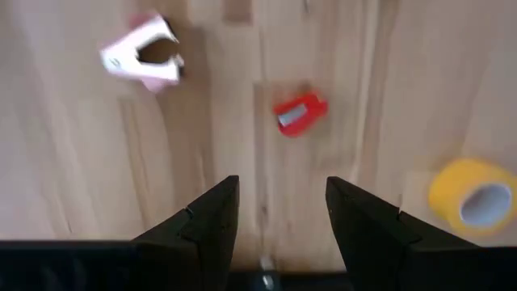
Query: how far should the hand go to the side and up or down to be in front of the yellow tape roll at [472, 194]
In cm, please. No need to be exact. Reply in plain English.
Result: 17 cm right and 6 cm down to line up with the yellow tape roll at [472, 194].
Query: lateral offset of the pink staple remover at [126, 60] from the end effector's fingertips. In cm, please. No need to be exact. Tell me briefly.
Result: 10 cm left, roughly.
Query: In the image seen by the wrist camera, must the arm shift upward or downward to aim at the pink staple remover at [126, 60]? Answer in a sentence.
Result: The answer is up.
